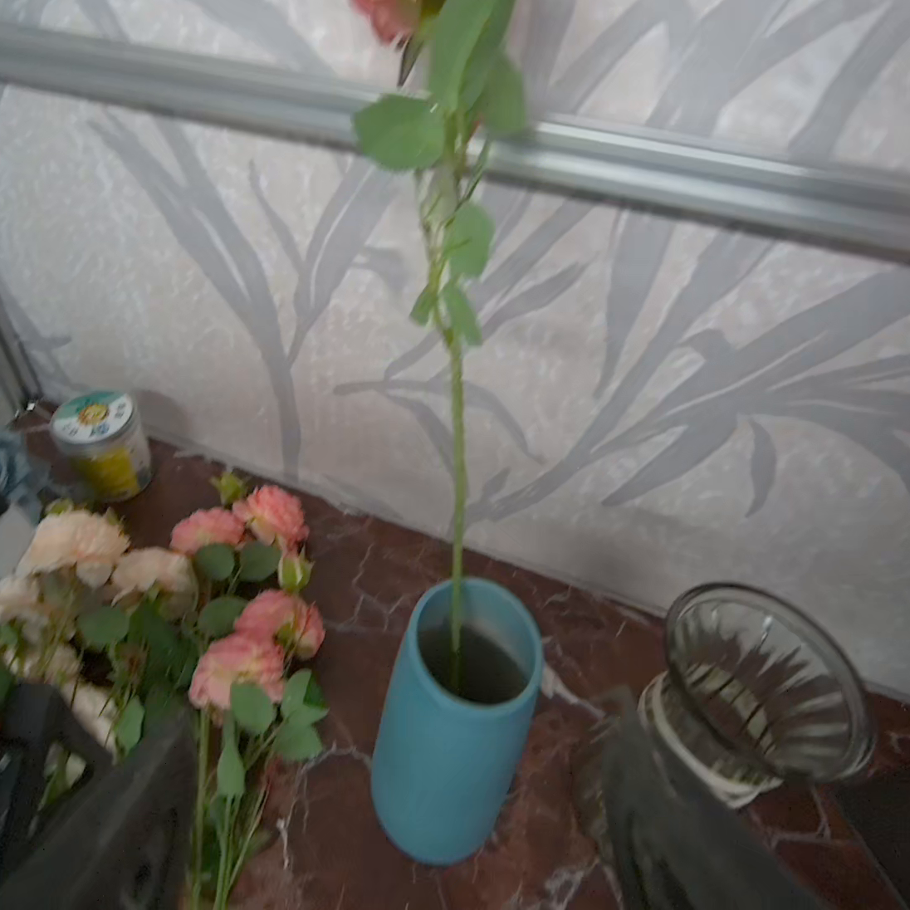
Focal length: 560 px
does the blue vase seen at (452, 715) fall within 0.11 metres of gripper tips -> No.
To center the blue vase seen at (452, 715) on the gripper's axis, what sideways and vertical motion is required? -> Right 0.025 metres; down 0.153 metres.
